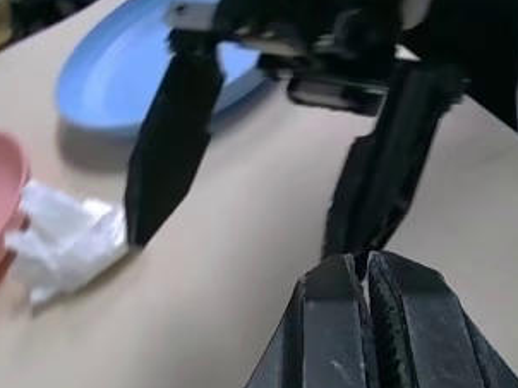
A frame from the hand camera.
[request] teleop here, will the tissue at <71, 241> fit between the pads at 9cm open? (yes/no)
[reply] Yes
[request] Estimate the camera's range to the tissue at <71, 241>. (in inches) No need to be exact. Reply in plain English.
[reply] The z-distance from the camera to the tissue at <71, 241> is 14in.
